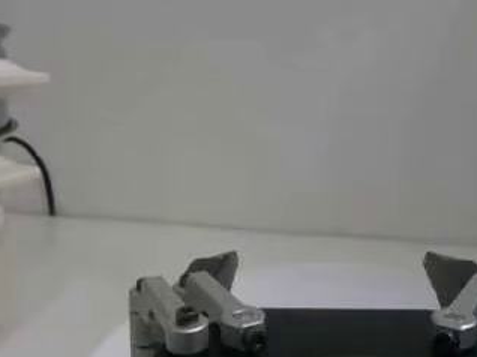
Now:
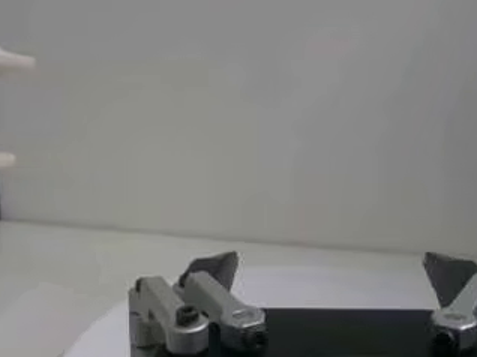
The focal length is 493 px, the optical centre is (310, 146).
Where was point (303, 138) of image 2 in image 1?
[337, 129]
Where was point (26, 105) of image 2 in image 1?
[70, 105]
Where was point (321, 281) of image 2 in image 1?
[351, 278]
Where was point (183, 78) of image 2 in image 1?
[216, 72]
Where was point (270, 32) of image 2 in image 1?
[300, 21]
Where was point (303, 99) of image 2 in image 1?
[336, 89]
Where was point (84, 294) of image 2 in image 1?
[121, 291]
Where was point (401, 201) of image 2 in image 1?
[441, 191]
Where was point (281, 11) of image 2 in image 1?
out of view
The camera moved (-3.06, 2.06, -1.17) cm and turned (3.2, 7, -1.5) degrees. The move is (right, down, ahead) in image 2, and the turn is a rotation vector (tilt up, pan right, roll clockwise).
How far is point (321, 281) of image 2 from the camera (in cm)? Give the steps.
In image 1: (351, 278)
Lens distortion: small
Without the rotation = (351, 278) rotated by (-3.2, -7, 1.5) degrees = (287, 308)
Disparity in x = 287 - 321 = -34 px
Pixels from centre = 287 - 310 = -23 px
Depth = (focal length * move right - pixels from centre * move ahead) / disparity = (493 * (-3.06) - (-23) * (-1.17)) / (-34) = (-1508.58 - 26.91) / (-34) = -1535.49 / (-34) = 45.2 cm
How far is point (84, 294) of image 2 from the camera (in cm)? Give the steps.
In image 1: (121, 291)
Lens distortion: small
Without the rotation = (121, 291) rotated by (-3.2, -7, 1.5) degrees = (39, 325)
Disparity in x = 39 - 84 = -45 px
Pixels from centre = 39 - 310 = -271 px
Depth = (focal length * move right - pixels from centre * move ahead) / disparity = (493 * (-3.06) - (-271) * (-1.17)) / (-45) = (-1508.58 - 317.07) / (-45) = -1825.65 / (-45) = 40.6 cm
